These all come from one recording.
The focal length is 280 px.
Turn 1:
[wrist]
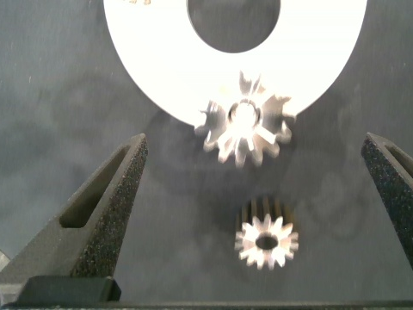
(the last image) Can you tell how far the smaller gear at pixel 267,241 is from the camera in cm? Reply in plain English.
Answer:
Looks like 18 centimeters.
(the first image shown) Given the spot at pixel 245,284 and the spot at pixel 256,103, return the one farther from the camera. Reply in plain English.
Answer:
Probably the spot at pixel 245,284.
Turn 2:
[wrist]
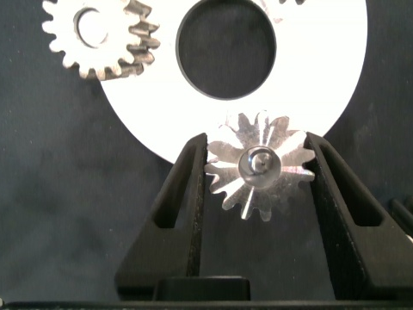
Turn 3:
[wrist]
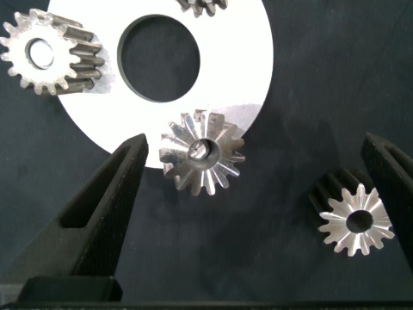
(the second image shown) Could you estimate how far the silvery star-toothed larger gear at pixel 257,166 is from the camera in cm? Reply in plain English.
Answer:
That's 10 centimeters.
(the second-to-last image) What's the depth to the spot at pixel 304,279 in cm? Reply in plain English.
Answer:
That's 19 centimeters.
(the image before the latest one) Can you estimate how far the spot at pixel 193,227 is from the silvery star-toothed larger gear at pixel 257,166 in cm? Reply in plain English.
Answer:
That's roughly 4 centimeters.
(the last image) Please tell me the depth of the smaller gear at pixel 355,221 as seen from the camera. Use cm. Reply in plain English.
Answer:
The camera is 17 centimeters from the smaller gear at pixel 355,221.
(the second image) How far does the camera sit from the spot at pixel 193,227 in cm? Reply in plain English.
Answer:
Roughly 8 centimeters from the viewpoint.
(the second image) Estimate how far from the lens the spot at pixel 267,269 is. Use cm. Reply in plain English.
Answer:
Its depth is about 19 centimeters.
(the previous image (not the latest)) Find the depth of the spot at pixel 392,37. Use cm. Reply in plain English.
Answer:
13 centimeters or so.
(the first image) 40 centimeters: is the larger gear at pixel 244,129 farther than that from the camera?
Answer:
no
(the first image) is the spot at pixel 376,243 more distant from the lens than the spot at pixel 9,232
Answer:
no
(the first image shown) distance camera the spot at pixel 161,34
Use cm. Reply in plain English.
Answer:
The spot at pixel 161,34 sits about 16 centimeters away.
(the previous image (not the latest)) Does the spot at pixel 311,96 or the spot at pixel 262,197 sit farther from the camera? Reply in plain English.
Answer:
The spot at pixel 311,96 is the farther one.
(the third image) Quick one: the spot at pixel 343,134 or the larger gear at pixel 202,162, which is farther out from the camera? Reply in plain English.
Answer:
The spot at pixel 343,134.
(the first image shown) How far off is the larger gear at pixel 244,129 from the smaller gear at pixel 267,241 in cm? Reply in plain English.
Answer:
Estimated: 8 centimeters.
